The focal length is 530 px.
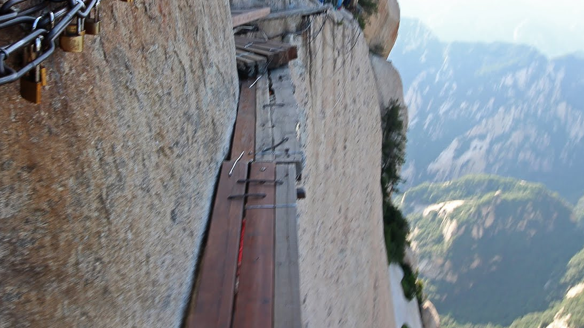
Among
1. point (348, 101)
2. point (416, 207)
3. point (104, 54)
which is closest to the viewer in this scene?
point (104, 54)

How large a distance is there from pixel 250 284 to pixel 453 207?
6507cm

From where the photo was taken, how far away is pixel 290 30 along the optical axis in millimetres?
6448

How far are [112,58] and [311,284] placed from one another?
3.68 m

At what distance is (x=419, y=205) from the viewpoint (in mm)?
79883

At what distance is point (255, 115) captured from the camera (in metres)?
4.00

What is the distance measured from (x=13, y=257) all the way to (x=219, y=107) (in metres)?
2.21

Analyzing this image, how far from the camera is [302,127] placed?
206 inches

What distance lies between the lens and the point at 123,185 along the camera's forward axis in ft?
5.90

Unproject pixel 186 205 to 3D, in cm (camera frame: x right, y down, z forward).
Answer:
(-51, 20, 253)

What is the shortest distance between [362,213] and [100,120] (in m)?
7.99

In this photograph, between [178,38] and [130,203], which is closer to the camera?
[130,203]

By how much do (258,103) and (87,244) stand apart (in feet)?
9.07

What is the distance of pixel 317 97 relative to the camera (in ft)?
22.2

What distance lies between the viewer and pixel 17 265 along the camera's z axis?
51.1 inches

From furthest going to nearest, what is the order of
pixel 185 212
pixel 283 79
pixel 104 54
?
pixel 283 79 > pixel 185 212 > pixel 104 54

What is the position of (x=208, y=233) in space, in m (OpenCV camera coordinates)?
(-0.44, 0.37, 2.77)

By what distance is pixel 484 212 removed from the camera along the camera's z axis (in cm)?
6311

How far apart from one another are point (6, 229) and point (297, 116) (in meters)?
3.03

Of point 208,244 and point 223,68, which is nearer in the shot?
point 208,244

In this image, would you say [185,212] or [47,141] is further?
[185,212]

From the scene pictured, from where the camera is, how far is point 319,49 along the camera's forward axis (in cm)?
699

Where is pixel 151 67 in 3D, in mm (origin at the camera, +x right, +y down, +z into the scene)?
(-567, -391, 2116)
